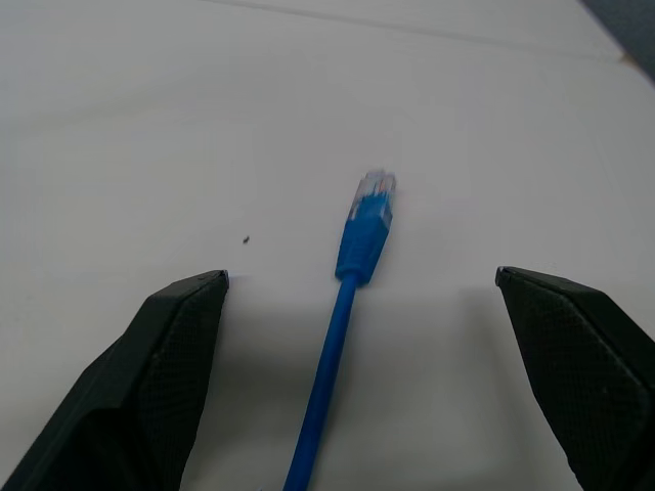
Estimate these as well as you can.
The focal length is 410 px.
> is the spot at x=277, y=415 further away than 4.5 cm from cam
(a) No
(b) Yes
(b) Yes
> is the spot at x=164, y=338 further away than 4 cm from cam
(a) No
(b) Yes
(b) Yes
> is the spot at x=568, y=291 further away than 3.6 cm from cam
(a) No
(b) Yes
(b) Yes
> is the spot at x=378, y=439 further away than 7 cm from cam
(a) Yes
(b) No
(a) Yes
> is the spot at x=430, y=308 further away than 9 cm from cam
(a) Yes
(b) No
(a) Yes
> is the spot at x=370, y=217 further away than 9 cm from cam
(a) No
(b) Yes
(b) Yes
